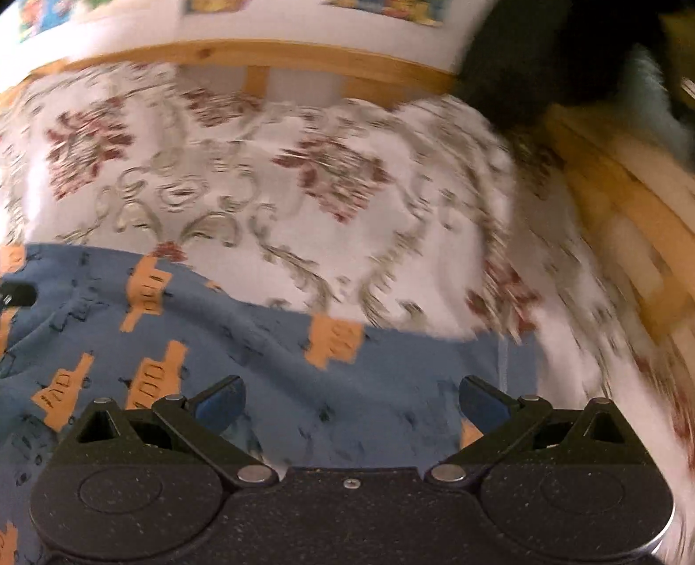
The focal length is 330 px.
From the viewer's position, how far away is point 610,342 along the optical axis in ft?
0.765

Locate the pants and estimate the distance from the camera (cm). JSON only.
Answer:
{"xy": [260, 361], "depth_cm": 24.7}

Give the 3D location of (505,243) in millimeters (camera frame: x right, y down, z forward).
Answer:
(161, -41, 310)

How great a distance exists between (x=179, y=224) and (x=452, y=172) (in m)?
0.339

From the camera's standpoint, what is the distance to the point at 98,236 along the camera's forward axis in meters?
0.312

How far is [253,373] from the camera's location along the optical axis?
241 millimetres

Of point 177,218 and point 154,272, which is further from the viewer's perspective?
point 177,218

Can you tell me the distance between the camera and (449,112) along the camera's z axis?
17.53 inches

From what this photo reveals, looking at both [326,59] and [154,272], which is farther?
[326,59]

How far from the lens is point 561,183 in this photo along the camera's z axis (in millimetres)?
437

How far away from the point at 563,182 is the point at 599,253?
0.129 m

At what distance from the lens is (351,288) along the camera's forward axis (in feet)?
1.104

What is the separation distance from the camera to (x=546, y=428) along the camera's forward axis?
0.069m

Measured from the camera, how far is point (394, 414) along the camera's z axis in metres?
0.237

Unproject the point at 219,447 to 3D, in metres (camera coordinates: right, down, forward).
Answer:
(-0.028, 0.036, 0.062)

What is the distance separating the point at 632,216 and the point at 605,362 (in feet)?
0.880

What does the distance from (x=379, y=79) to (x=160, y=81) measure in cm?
39.3

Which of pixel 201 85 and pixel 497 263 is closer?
pixel 497 263
